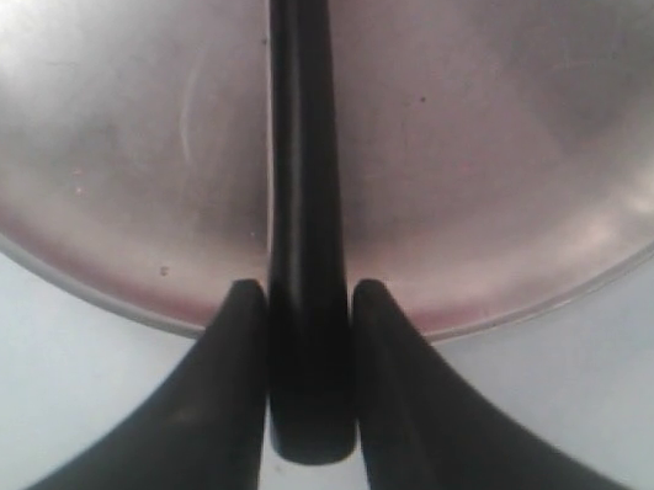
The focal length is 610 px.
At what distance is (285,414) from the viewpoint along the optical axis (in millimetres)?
77

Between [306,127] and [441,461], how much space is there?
0.083 m

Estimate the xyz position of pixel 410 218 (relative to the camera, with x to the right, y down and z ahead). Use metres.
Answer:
(0.022, -0.007, 0.164)

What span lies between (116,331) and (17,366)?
0.099 ft

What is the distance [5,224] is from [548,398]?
15.4 centimetres

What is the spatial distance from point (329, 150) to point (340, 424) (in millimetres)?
71

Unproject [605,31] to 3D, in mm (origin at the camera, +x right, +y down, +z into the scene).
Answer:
(72, -56, 159)

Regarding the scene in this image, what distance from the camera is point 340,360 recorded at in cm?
9.0

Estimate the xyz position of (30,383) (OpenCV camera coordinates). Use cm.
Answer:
(-8.5, 3.9, 17.5)

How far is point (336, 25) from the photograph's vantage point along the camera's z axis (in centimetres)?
15.8

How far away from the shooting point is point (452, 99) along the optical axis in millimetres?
161

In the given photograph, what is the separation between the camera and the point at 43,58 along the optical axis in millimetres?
154

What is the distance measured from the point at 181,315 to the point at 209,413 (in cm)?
8.7

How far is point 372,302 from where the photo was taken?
10.8cm

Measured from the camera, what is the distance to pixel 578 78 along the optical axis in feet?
0.526

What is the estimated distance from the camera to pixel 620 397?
0.580 ft

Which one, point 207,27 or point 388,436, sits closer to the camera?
point 388,436

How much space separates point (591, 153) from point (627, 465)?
8.8 centimetres

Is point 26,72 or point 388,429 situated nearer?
point 388,429

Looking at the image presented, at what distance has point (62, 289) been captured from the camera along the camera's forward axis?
17.1 centimetres

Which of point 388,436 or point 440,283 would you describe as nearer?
point 388,436
